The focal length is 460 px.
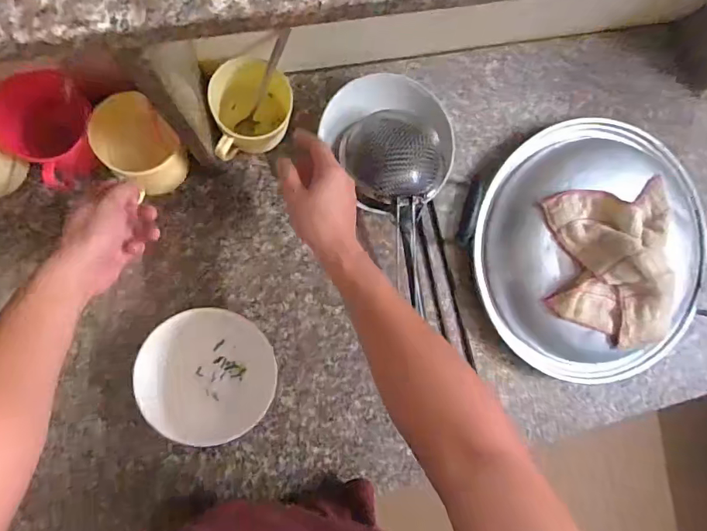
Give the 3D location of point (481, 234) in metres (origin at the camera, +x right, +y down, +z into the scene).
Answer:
(0.185, -0.045, 0.665)

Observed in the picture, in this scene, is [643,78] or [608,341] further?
[643,78]

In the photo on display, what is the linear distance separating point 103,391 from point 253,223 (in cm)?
29.8

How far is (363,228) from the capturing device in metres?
0.68

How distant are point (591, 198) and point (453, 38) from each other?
1.282 feet

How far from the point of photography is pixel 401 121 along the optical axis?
626 mm

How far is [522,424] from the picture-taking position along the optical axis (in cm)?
72.0

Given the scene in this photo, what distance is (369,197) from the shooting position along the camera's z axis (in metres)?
0.59

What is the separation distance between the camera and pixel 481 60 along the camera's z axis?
0.69 meters

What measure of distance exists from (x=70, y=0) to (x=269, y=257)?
1.531 ft

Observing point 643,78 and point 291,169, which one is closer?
point 291,169

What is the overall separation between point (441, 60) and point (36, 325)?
61.4 cm

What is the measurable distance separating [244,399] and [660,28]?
2.706ft

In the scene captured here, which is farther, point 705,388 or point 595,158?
point 705,388

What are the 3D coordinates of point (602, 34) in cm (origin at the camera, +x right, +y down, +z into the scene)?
(38.1, -35.3, 70.4)

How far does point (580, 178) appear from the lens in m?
0.63

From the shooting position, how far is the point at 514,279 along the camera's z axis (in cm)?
65.6

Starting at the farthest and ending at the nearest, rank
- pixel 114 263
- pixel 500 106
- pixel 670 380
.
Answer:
1. pixel 670 380
2. pixel 500 106
3. pixel 114 263

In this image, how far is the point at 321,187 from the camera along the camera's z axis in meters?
0.50

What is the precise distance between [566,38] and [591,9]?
0.157 feet

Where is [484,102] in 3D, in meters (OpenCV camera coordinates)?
(0.200, -0.248, 0.704)

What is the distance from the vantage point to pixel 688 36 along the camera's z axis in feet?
2.25

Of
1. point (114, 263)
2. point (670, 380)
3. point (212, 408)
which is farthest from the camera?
point (670, 380)
